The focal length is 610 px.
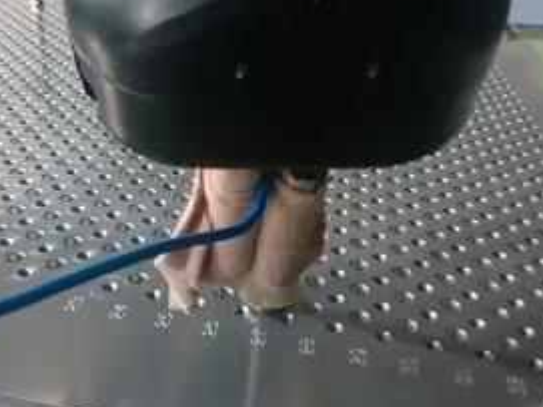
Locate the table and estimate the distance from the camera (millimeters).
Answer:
[435, 267], 309 millimeters

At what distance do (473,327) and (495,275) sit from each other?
0.156 feet

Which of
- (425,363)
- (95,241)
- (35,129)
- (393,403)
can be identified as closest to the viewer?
(393,403)

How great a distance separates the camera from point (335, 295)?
28.0cm

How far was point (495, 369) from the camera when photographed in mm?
249

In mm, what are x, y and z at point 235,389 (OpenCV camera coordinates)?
(-13, 69, 223)

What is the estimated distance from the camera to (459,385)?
0.785 feet

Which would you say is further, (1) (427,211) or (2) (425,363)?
(1) (427,211)

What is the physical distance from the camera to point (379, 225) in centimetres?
33.9

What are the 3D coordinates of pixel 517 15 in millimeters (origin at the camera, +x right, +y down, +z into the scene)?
(316, -242, 829)

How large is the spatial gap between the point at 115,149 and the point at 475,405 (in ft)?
0.864

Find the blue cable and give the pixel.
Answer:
[35, 291]

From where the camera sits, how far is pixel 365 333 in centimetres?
25.9

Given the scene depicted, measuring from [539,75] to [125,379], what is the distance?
55.5 cm

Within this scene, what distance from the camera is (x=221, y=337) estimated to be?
0.807 feet

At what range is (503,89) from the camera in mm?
581

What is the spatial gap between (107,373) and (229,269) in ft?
0.197

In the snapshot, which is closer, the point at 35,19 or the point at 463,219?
the point at 463,219

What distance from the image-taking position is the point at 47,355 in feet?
0.741
